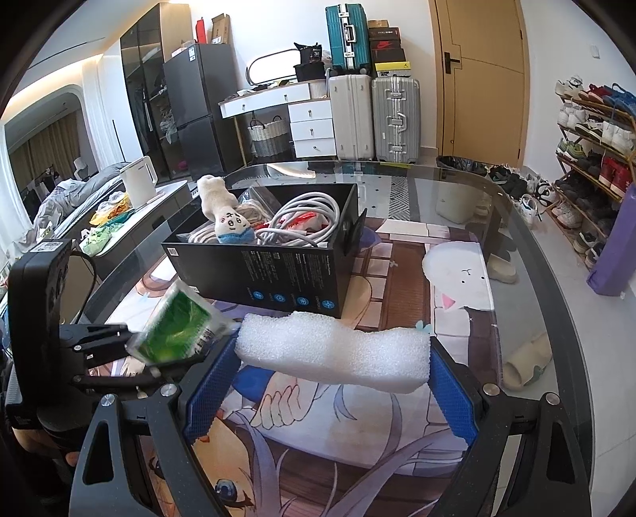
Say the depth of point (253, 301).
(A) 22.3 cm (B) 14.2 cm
(A)
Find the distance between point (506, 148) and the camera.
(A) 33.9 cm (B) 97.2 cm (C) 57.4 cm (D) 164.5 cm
(D)
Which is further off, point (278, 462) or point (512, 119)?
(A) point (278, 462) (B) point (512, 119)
(B)
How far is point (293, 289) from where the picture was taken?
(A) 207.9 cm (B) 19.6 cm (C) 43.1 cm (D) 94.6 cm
(B)
